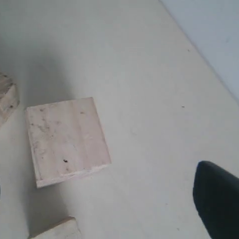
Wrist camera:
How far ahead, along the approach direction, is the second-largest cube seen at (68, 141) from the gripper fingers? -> Around 7.3 cm
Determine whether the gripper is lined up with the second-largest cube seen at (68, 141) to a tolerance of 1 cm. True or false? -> False
